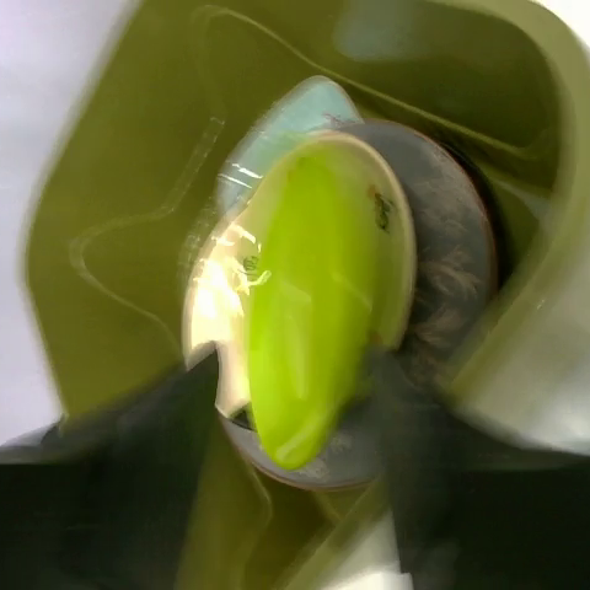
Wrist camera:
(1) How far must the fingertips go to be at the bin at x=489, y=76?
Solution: The bin at x=489, y=76 is 13.6 centimetres away.
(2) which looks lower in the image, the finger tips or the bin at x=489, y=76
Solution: In the image, the finger tips appear lower than the bin at x=489, y=76.
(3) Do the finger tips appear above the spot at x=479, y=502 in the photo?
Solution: Yes.
